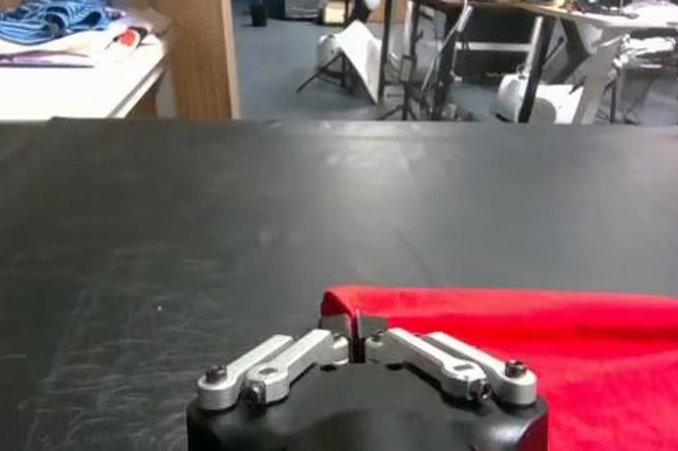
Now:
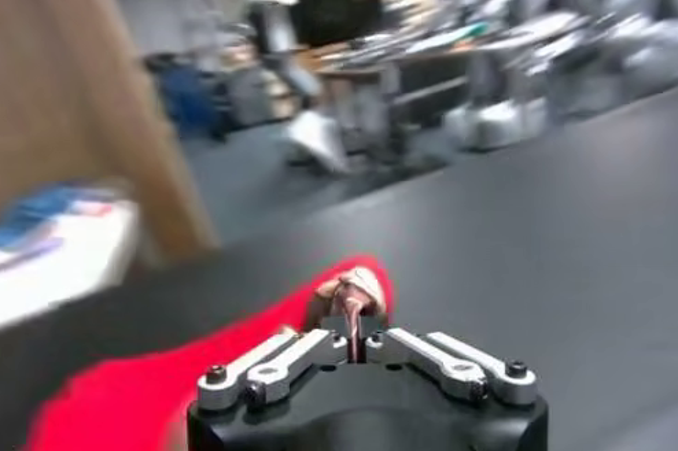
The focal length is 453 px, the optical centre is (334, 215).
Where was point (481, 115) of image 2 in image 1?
[535, 90]
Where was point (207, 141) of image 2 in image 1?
[247, 20]
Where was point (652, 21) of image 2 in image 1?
out of view
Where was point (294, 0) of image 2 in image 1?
out of view
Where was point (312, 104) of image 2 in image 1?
[364, 19]
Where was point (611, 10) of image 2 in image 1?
out of view
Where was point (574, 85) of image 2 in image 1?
[637, 94]
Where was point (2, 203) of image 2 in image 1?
out of view
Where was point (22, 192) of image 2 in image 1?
out of view
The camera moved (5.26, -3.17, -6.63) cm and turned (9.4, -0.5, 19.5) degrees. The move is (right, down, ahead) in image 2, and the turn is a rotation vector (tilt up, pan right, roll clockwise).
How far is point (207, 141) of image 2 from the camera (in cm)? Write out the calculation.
In image 1: (247, 20)
Lens distortion: small
Corrected for the turn = (247, 20) rotated by (-9.4, 0.5, -19.5) degrees = (210, 139)
Parallax in x = 210 - 207 = 3 px, too small to triangulate
Depth ≈ 599.9 cm
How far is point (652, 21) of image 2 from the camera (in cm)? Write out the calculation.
In image 1: out of view, so can't triangulate
Depth ≈ 170.8 cm
